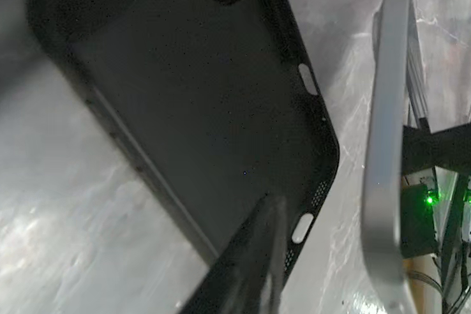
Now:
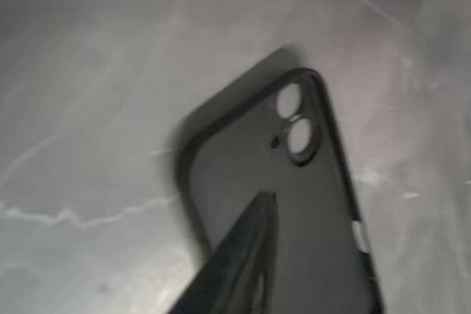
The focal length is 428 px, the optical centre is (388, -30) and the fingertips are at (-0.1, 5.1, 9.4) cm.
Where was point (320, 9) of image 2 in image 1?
out of view
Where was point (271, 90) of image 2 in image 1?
out of view
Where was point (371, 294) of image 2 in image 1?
[319, 135]
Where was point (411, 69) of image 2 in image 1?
out of view
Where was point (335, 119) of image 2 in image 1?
out of view
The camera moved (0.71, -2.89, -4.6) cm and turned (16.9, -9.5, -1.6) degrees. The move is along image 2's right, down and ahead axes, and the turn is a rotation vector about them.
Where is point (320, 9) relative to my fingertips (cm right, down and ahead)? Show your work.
Same point in image 1: out of view, so can't triangulate
Depth ≈ 22.9 cm
Right of the camera = (x − centre x) × depth / focal length = (320 − 388) × 22.9 / 428 = -3.6 cm
Down from the camera = (y − centre y) × depth / focal length = (9 − (-30)) × 22.9 / 428 = 2.1 cm
Offset = (right, down, depth) − fingertips = (-3.6, 2.1, 22.9) − (-0.1, 5.1, 9.4) = (-3.5, -3.0, 13.5) cm
Between the fingers? no
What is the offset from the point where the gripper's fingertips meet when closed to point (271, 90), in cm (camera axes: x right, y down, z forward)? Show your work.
Same point in image 1: out of view, so can't triangulate
Depth ≈ 18.8 cm
Right of the camera ≈ -5.1 cm
Down from the camera ≈ 4.9 cm
Offset = (right, down, depth) − fingertips = (-5.1, 4.9, 18.8) − (-0.1, 5.1, 9.4) = (-5.0, -0.2, 9.4) cm
Between the fingers? no
